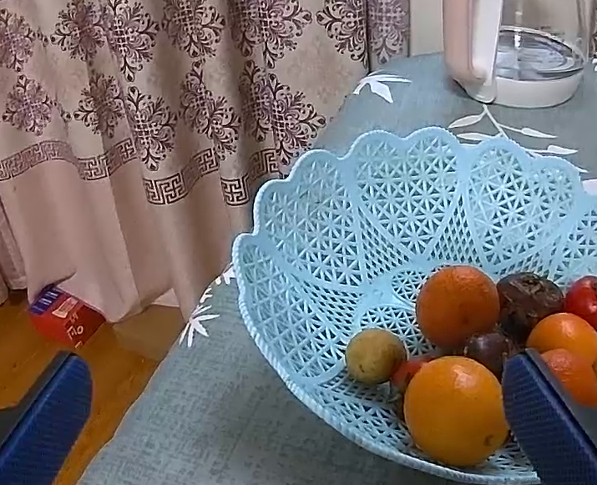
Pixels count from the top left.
Q1. Between the red tomato at (589, 302) and the light blue lattice basket at (341, 217), which is at greater depth?
A1. Between the red tomato at (589, 302) and the light blue lattice basket at (341, 217), the greater distance from the camera belongs to the light blue lattice basket.

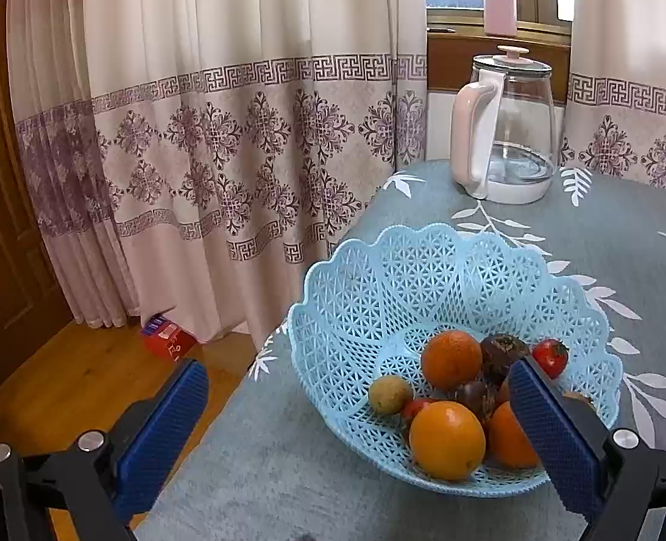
Q2. Between point (178, 36) and point (618, 341), which is at greater depth?
A2. Between point (178, 36) and point (618, 341), the greater distance from the camera belongs to point (178, 36).

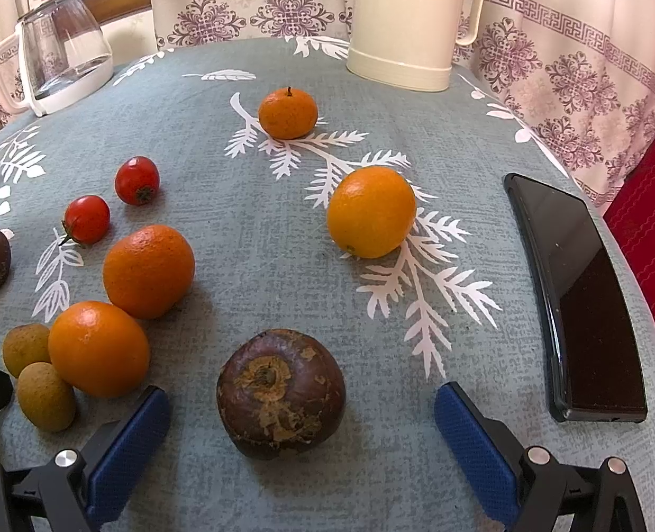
Q3. Between point (514, 406) and the phone at (575, 300), which is at greater depth?
A3. Between point (514, 406) and the phone at (575, 300), the greater distance from the camera belongs to the phone at (575, 300).

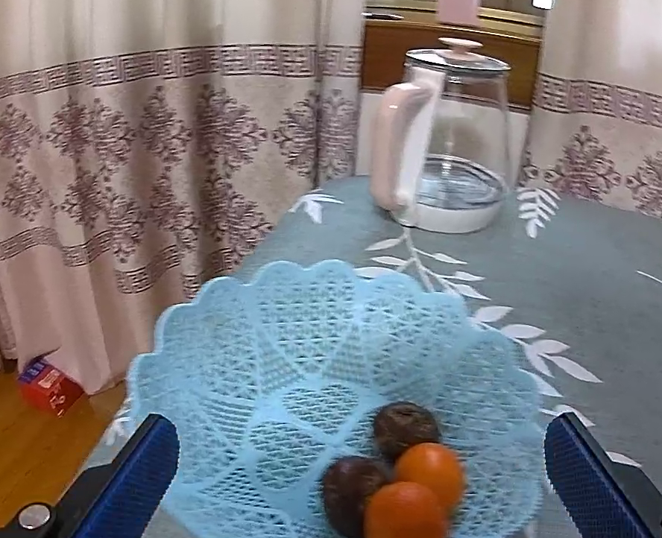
Q4. Between point (7, 413) and the light blue lattice basket at (288, 324), which is at greater depth?
A4. Between point (7, 413) and the light blue lattice basket at (288, 324), the greater distance from the camera belongs to point (7, 413).

